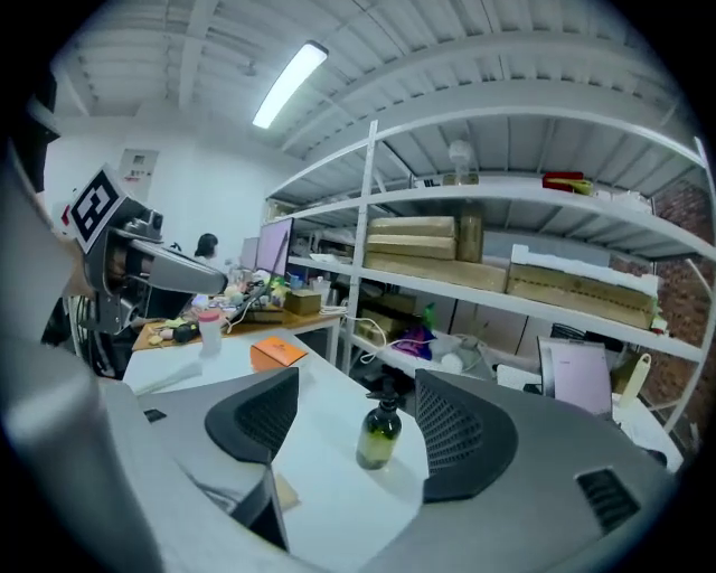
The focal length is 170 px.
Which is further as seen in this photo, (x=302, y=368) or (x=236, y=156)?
(x=236, y=156)

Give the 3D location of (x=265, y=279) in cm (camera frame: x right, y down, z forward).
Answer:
(-71.6, -9.9, 128.6)

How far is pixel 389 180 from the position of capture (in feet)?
5.646

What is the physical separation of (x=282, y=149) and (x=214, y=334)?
3.479 metres

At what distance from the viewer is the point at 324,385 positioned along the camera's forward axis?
20.12 inches

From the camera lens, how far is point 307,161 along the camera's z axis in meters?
2.976

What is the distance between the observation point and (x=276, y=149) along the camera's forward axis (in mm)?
2490

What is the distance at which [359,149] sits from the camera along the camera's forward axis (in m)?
1.142

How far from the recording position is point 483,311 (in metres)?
2.209

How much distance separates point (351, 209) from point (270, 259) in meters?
0.772

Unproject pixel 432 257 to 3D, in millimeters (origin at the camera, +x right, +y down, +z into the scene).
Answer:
(425, -181, 860)

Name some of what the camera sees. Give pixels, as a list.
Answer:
- bottle (382, 433)

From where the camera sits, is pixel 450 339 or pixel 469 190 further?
pixel 450 339

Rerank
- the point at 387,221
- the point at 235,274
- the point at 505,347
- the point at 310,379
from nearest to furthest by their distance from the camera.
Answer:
the point at 310,379 → the point at 387,221 → the point at 235,274 → the point at 505,347

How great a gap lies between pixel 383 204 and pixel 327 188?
1.456 m

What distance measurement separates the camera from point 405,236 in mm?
943

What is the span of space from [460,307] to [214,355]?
2.913 meters

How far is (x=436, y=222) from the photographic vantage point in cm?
81.3
